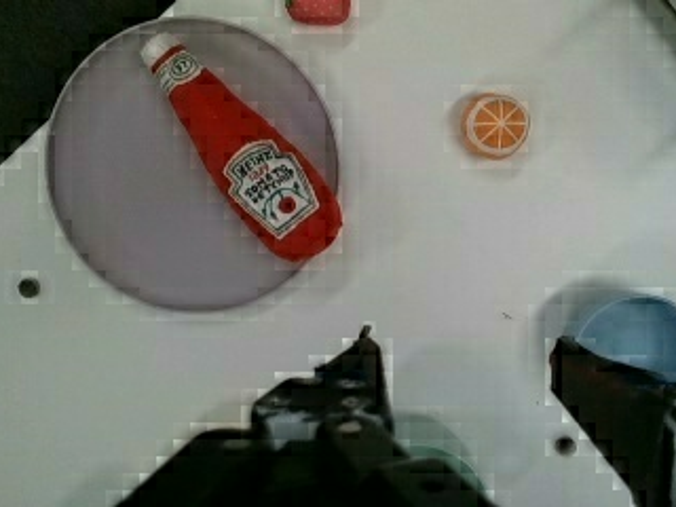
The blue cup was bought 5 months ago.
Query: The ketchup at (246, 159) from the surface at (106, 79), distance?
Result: Looks like 140 millimetres.
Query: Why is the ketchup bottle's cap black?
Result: The ketchup bottle's cap is white, not black.
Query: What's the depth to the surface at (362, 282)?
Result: The depth is 572 millimetres.
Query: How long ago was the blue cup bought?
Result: 5 months ago
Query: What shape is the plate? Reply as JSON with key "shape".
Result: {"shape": "round"}
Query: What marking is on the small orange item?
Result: It has a citrus-slice pattern with pale lines radiating from the center.
